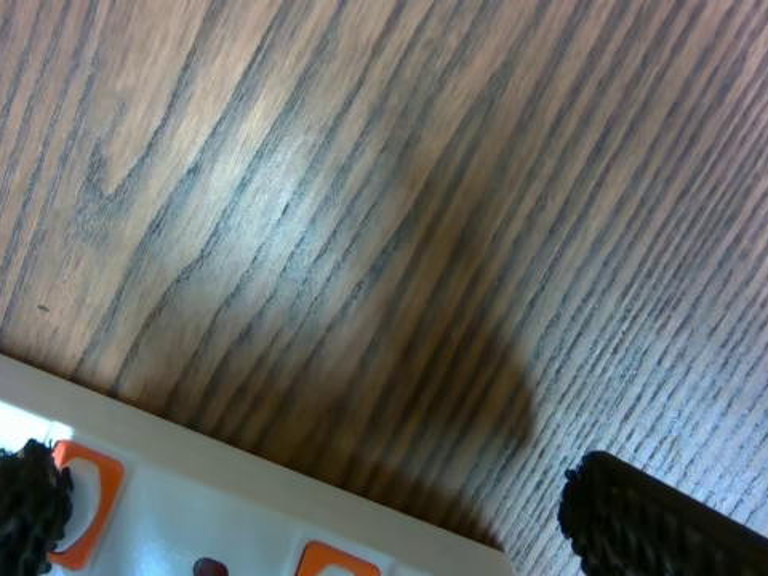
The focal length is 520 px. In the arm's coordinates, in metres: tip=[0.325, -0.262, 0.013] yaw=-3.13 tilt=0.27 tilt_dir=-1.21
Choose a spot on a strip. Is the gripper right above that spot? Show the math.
Strip: pixel (189, 482)
Spot straight below the gripper: (335, 424)
Offset right in the image ≈ -0.028 m
Offset up in the image ≈ -0.005 m
Image right, in the arm's axes = (cos(yaw), sin(yaw)) = (cos(-3.13), sin(-3.13)) = (-1.000, -0.012)
Image up, in the arm's axes = (-sin(yaw), cos(yaw)) = (0.012, -1.000)
Move = offset right × image right + offset up × image up = -0.028 × (-1.000, -0.012) + (-0.005) × (0.012, -1.000) = (0.028, 0.005) m
Target = tip + move = (0.325, -0.262) + (0.028, 0.005) = (0.353, -0.257) m
Length of the move = √(0.028² + 0.005²) = 0.028 m
Lined up (within 0.02 m)? 0.028 ≥ 0.02, so no
